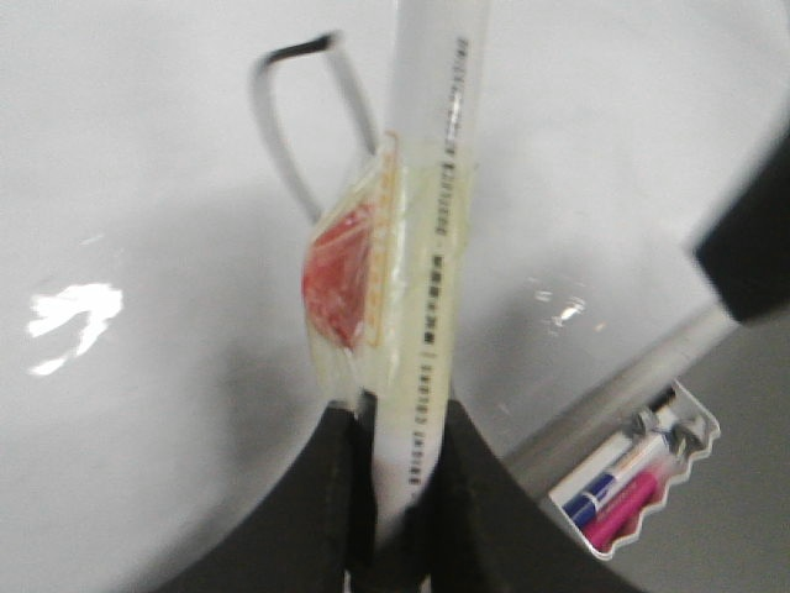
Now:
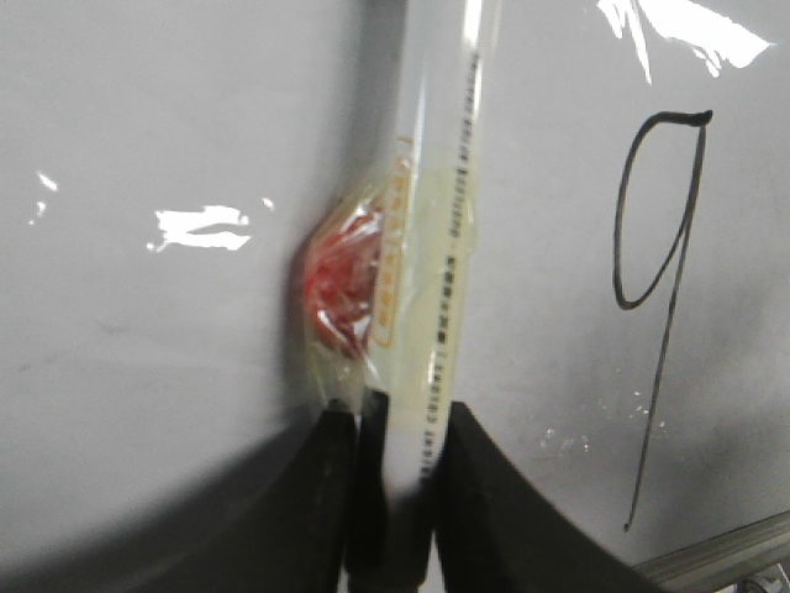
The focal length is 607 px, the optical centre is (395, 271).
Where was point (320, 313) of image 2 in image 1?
moved
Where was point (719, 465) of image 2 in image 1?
[532, 345]
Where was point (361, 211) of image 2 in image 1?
moved
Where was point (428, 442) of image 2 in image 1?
moved
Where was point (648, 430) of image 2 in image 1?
hidden
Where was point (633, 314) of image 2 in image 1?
hidden
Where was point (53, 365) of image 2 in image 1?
out of view
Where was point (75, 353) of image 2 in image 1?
out of view
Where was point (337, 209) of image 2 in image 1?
moved
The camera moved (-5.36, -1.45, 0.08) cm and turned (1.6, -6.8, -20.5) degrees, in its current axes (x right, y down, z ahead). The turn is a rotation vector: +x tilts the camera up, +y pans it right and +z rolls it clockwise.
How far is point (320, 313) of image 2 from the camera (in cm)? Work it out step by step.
In image 1: it moved, so can't triangulate
Depth by eye: about 10.8 cm
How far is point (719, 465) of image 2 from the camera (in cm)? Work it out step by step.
In image 1: (532, 345)
Lens distortion: small
Without the rotation = (532, 345) rotated by (-1.6, 6.8, 20.5) degrees = (570, 423)
Parallax in x = 570 - 719 = -149 px
Pixels from centre = 570 - 395 = 175 px
Depth = (focal length * move right - pixels from centre * move ahead) / parallax = (607 * (-5.36) - 175 * 0.08) / (-149) = (-3253.52 - 14) / (-149) = -3267.52 / (-149) = 21.9 cm
